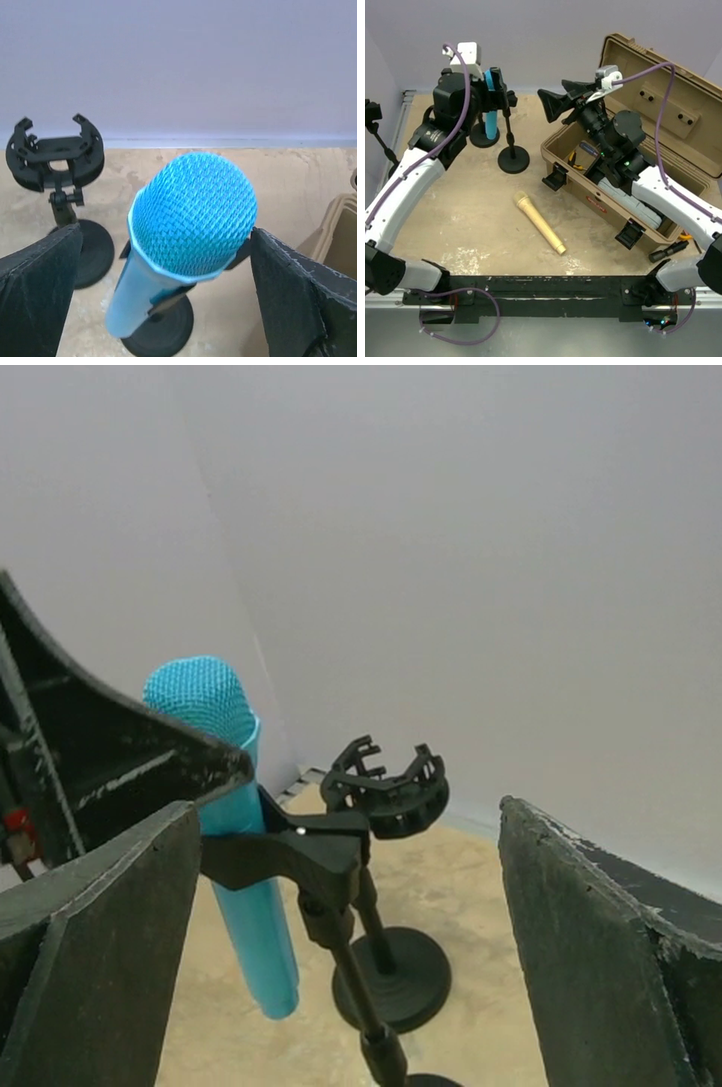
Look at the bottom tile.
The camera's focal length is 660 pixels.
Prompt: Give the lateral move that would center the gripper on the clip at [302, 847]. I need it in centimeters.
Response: 2.0 cm to the left

